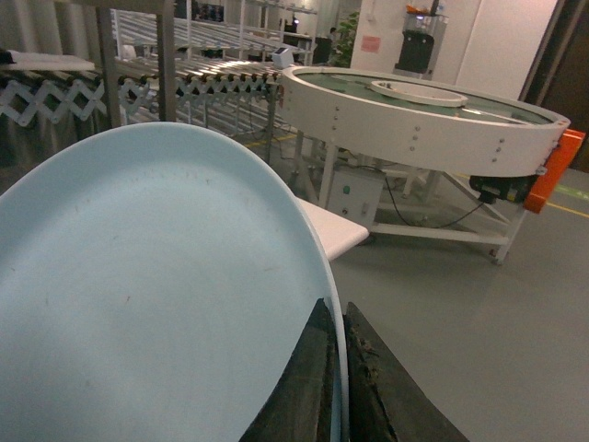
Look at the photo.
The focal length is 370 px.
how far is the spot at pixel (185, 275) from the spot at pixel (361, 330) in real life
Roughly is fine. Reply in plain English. Around 7 centimetres.
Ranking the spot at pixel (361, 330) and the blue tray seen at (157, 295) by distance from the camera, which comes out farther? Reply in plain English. It's the blue tray seen at (157, 295).
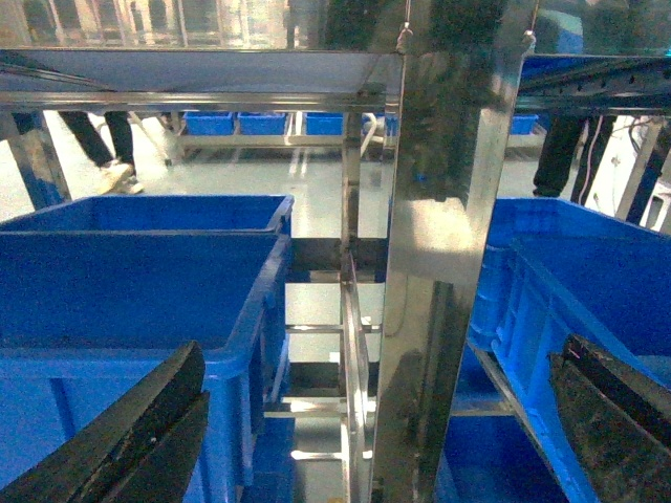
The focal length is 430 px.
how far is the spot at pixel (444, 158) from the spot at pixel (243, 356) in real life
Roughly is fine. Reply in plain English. Around 22 centimetres.
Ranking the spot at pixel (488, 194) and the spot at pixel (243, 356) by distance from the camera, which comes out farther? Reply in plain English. It's the spot at pixel (243, 356).
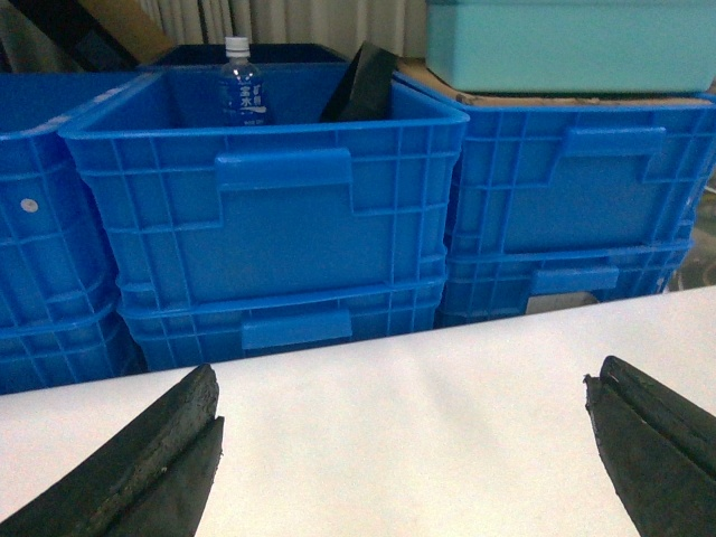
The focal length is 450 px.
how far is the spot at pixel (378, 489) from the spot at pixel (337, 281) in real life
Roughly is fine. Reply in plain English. Around 19 centimetres.
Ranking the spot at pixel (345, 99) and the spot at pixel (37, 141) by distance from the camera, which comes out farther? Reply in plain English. It's the spot at pixel (345, 99).
